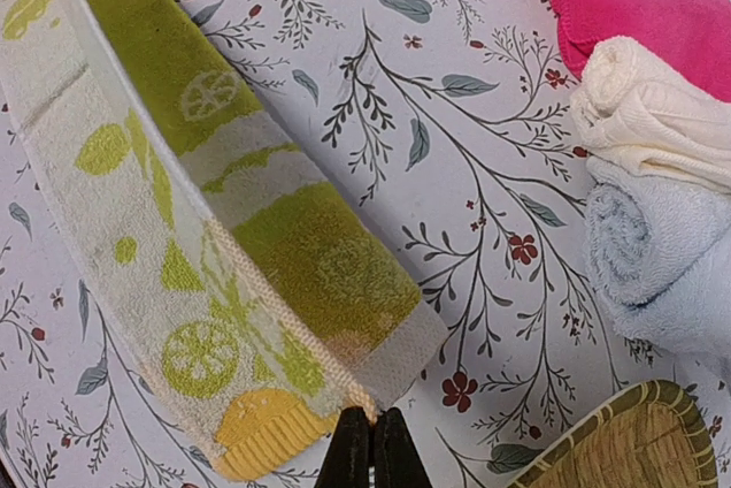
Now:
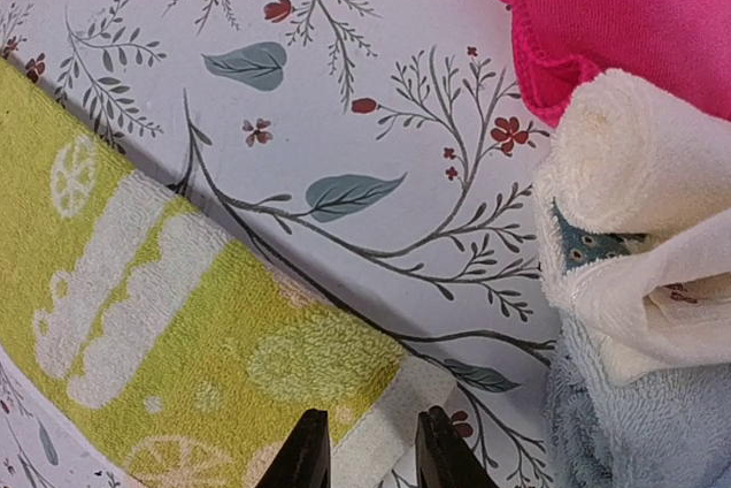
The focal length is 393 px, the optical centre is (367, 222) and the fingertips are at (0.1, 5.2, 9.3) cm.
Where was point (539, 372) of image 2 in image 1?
[577, 218]
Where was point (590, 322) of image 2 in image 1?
[614, 142]
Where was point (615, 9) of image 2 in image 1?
[616, 16]
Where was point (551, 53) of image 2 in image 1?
[579, 36]
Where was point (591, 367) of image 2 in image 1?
[617, 173]
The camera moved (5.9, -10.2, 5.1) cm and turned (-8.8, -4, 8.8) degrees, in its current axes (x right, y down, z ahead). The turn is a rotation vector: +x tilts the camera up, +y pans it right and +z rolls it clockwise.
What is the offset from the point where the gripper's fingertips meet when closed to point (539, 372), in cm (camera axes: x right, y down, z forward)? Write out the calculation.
In image 1: (577, 218)
Lens distortion: too large to triangulate
Depth by eye: about 12.5 cm
Right of the camera: about 6.2 cm
Down from the camera: about 5.4 cm
From the fingertips = (right, down, depth) - fingertips = (6.2, 5.4, 12.5) - (0.1, 5.2, 9.3) = (6.1, 0.2, 3.2) cm
Between the fingers? no
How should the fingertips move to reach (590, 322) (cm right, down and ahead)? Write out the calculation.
In image 1: (614, 142)
Lens distortion: too large to triangulate
Depth by eye: about 7.8 cm
Right of the camera: about 5.1 cm
Down from the camera: about 2.3 cm
From the fingertips = (right, down, depth) - fingertips = (5.1, 2.3, 7.8) - (0.1, 5.2, 9.3) = (5.0, -2.9, -1.5) cm
Between the fingers? no
